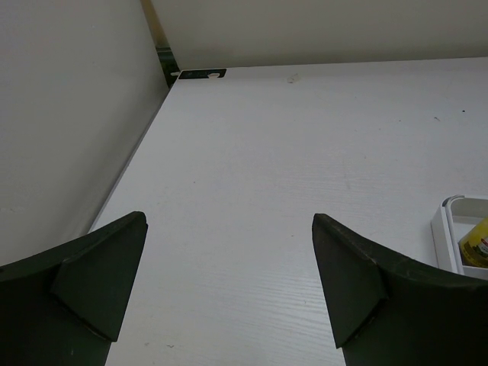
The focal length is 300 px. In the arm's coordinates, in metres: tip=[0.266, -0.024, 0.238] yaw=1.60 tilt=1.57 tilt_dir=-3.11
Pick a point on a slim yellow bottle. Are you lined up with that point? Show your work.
Slim yellow bottle: at (473, 245)
Spot straight below the gripper: (265, 333)
Offset right in the image ≈ 0.219 m
Offset up in the image ≈ 0.065 m
Image right, in the arm's axes = (cos(yaw), sin(yaw)) = (cos(1.60), sin(1.60)) = (-0.029, 1.000)
Image up, in the arm's axes = (-sin(yaw), cos(yaw)) = (-1.000, -0.029)
Move = offset right * image right + offset up * image up = 0.219 * (-0.029, 1.000) + 0.065 * (-1.000, -0.029) = (-0.071, 0.217) m
New position = tip + move = (0.266, -0.024) + (-0.071, 0.217) = (0.195, 0.193) m
Length of the move = sqrt((-0.071)^2 + 0.217^2) = 0.228 m
Lined up (within 0.02 m)? 0.228 >= 0.02, so no
